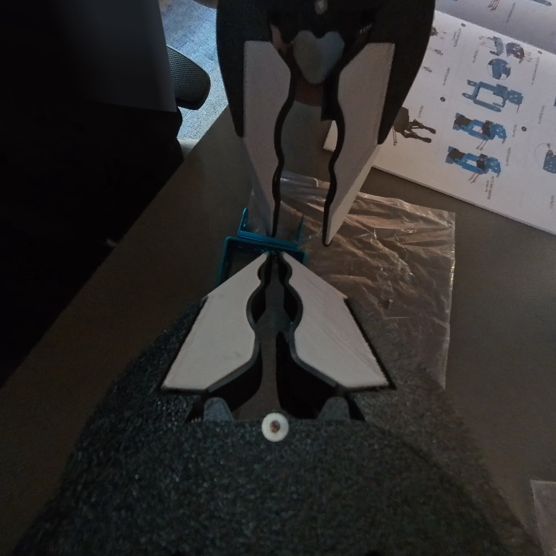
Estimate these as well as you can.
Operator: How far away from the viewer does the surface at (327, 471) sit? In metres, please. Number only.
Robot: 0.045
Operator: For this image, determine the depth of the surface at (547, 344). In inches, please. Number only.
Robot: 7.4
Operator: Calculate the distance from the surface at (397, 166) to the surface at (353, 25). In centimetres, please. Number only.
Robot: 12.8
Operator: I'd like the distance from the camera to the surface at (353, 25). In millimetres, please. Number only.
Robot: 107
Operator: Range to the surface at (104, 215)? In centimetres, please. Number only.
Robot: 18.4
